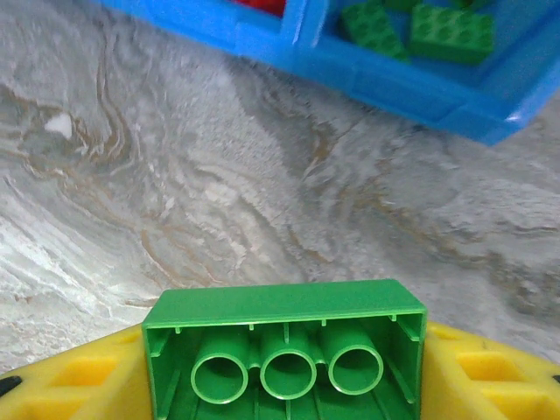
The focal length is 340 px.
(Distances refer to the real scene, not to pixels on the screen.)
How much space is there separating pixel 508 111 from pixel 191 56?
232mm

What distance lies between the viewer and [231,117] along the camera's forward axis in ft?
0.868

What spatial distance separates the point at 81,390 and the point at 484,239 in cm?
27.0

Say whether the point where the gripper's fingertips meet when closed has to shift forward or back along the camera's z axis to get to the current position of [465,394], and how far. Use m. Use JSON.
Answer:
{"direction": "back", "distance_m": 0.030}

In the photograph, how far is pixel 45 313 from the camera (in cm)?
22.9

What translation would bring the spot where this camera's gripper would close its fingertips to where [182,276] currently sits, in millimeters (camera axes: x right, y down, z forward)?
(-70, 10, 145)

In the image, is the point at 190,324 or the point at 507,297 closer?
the point at 190,324

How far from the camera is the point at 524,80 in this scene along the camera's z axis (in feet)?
0.682

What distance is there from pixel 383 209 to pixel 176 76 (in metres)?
0.192

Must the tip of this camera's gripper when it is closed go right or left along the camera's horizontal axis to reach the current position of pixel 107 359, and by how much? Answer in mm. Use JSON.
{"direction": "left", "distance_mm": 37}

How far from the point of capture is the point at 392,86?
0.721ft

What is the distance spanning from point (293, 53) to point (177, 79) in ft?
0.337

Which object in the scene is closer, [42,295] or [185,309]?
[185,309]

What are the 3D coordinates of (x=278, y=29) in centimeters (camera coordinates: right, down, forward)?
(-0.2, -11.4, 21.5)

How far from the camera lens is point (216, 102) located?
10.49 inches

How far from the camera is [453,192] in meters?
0.260

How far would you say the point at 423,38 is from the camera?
261 millimetres

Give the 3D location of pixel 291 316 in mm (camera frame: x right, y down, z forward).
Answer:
(2, 23, 75)

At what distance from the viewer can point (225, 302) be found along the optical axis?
0.272ft

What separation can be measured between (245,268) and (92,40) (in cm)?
22.1

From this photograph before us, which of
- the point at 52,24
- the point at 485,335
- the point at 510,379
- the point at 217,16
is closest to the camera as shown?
the point at 510,379

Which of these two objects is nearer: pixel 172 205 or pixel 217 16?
pixel 217 16

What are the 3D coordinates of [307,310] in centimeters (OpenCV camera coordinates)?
(0.6, 2.3, 7.8)

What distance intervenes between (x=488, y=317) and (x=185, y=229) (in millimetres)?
226

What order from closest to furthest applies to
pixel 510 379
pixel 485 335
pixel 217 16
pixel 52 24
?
pixel 510 379
pixel 217 16
pixel 485 335
pixel 52 24

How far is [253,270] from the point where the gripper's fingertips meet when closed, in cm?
15.0

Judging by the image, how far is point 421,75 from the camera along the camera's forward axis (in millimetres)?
215
